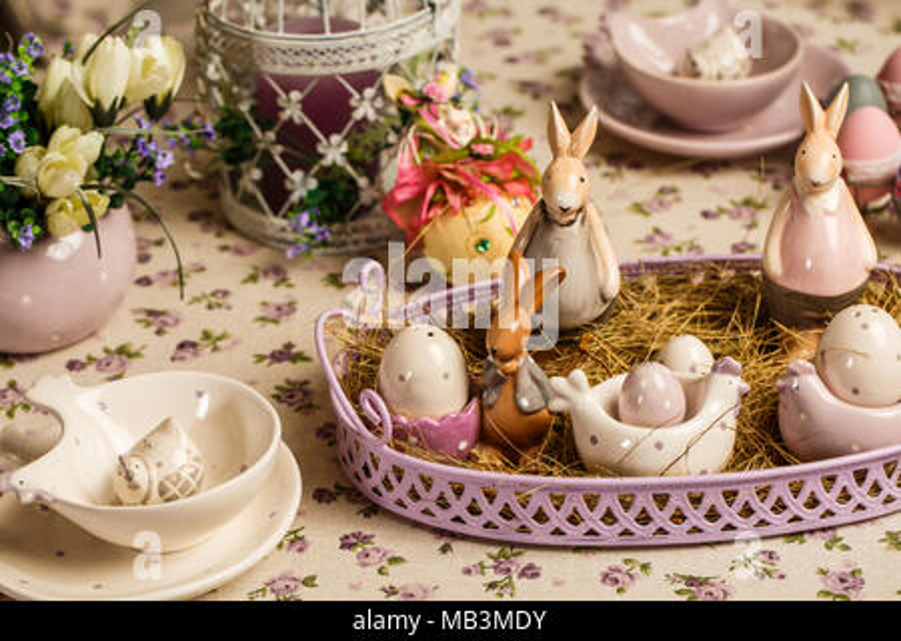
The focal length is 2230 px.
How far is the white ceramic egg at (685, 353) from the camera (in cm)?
112.6
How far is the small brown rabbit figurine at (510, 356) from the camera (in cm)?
109.5
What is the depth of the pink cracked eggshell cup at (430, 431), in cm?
109.8
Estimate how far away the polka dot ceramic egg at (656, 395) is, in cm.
107.4
